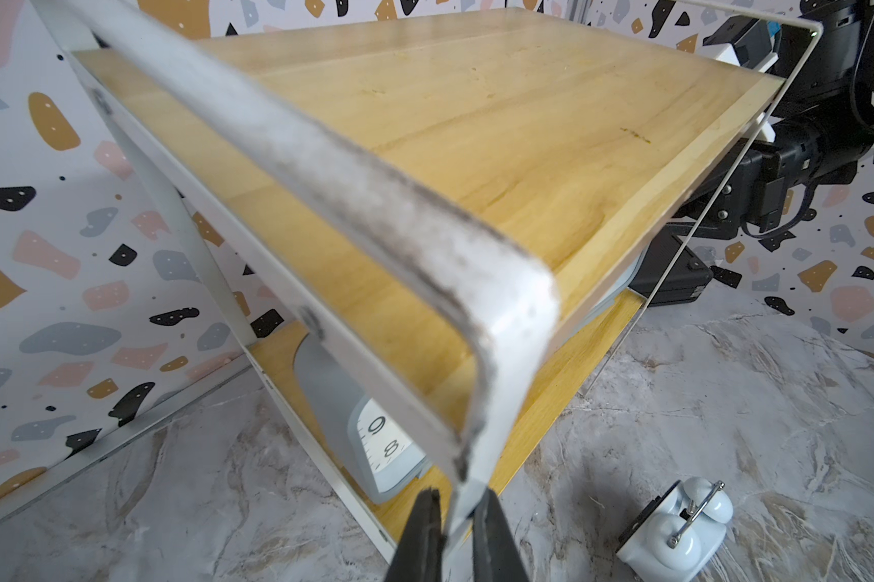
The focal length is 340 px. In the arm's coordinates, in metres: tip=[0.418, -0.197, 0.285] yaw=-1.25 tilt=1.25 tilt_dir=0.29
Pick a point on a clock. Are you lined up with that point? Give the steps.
Clock: at (380, 456)
Spot straight below the gripper: (458, 507)
Gap right in the image ≈ -0.032 m
Gap up in the image ≈ 0.038 m
Image right, in the arm's axes = (cos(yaw), sin(yaw)) = (cos(-1.25), sin(-1.25)) = (0.315, -0.949)
Image up, in the arm's axes = (-sin(yaw), cos(yaw)) = (0.949, 0.315)
Move = gap right × image right + gap up × image up = -0.032 × (0.315, -0.949) + 0.038 × (0.949, 0.315) = (0.026, 0.042) m
New position = tip + move = (0.418, -0.197) + (0.026, 0.042) = (0.444, -0.155) m
Length of the move = √(0.026² + 0.042²) = 0.049 m
Lined up (within 0.02 m)? 0.049 ≥ 0.02, so no
